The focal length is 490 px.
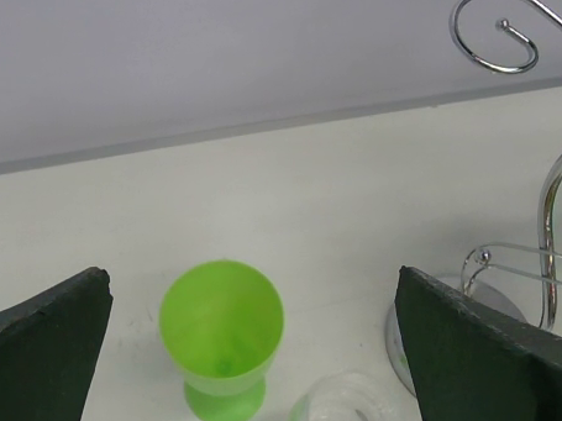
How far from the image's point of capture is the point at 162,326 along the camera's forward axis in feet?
1.029

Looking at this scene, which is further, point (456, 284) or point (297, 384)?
point (456, 284)

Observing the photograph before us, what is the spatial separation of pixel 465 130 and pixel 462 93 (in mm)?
89

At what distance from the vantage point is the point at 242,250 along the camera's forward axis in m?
0.538

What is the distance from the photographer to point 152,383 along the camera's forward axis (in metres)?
0.445

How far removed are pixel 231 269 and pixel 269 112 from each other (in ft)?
1.221

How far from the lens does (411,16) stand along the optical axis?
60.9cm

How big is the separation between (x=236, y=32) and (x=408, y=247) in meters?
0.313

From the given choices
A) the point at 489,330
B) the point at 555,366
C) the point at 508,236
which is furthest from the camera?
the point at 508,236

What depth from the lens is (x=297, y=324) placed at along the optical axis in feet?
1.617

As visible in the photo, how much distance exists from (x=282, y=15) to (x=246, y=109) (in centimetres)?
13.8

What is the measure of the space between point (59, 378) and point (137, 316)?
1.284 feet

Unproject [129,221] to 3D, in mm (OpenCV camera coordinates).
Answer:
(-174, 13, 547)

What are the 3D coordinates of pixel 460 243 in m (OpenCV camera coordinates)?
(0.207, 0.039, 0.571)

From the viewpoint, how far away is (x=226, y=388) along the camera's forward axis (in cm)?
30.8

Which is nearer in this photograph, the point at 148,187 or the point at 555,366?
the point at 555,366

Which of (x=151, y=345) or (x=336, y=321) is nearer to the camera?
(x=151, y=345)

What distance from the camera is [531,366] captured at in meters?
0.078

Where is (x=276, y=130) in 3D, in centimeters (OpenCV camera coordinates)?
(-0.7, -10.7, 65.3)

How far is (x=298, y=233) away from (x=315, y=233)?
20mm

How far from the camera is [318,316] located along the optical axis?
501 millimetres

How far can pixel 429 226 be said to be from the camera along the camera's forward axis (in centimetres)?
58.2

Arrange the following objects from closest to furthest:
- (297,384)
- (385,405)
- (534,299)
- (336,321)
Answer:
(385,405), (297,384), (336,321), (534,299)
